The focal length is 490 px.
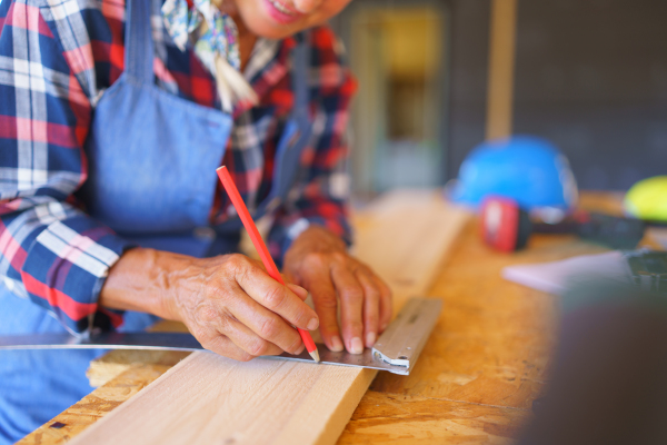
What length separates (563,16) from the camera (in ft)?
13.9

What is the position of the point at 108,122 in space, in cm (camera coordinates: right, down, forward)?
(-34, -15, 75)

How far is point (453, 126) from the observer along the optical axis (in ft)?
15.6

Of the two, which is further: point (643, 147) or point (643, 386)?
point (643, 147)

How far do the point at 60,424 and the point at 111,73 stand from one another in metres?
0.49

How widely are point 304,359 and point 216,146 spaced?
1.37ft

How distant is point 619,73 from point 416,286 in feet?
14.0

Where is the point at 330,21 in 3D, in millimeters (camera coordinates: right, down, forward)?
(-30, -2198, 5371)

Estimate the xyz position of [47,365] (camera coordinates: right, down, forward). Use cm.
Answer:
(-43, 21, 73)

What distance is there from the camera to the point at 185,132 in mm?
805

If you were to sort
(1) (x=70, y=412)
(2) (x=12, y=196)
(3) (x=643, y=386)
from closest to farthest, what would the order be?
(3) (x=643, y=386) → (1) (x=70, y=412) → (2) (x=12, y=196)

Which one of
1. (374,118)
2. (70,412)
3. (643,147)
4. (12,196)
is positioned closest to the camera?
(70,412)

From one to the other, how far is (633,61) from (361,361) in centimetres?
463

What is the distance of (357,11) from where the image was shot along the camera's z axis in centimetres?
536

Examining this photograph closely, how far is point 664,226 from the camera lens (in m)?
1.24

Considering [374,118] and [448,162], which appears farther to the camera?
[374,118]

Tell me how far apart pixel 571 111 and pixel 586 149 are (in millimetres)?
365

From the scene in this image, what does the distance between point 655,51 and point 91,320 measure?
481 centimetres

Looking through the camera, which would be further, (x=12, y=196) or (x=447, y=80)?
(x=447, y=80)

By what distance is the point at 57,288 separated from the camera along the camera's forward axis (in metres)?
0.65

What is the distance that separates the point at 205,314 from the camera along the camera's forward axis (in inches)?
22.4

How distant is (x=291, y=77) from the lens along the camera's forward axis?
103 centimetres

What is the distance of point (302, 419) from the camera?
44cm
